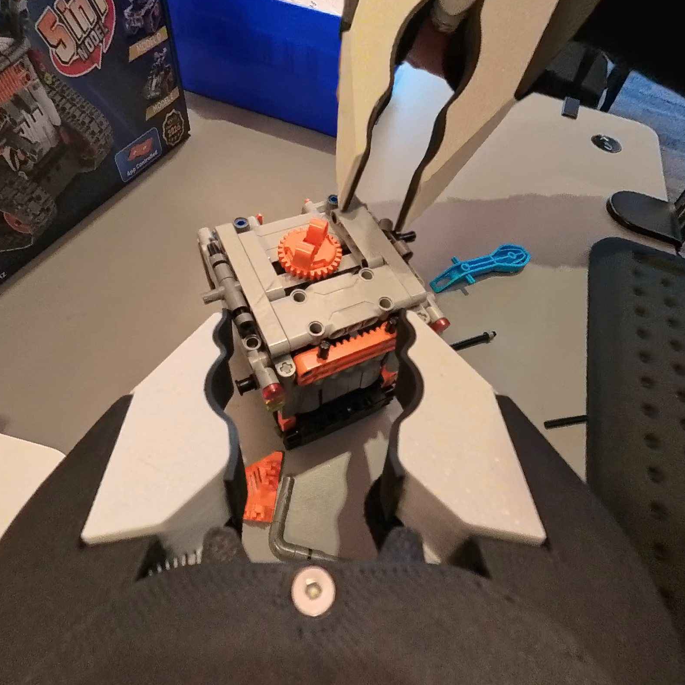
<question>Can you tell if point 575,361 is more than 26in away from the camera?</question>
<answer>No</answer>
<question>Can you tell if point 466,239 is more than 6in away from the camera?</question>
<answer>Yes</answer>
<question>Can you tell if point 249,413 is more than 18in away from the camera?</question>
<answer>No</answer>
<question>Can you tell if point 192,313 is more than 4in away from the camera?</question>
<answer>Yes</answer>
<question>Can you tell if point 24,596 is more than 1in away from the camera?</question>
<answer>Yes</answer>
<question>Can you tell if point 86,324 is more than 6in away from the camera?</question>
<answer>Yes</answer>
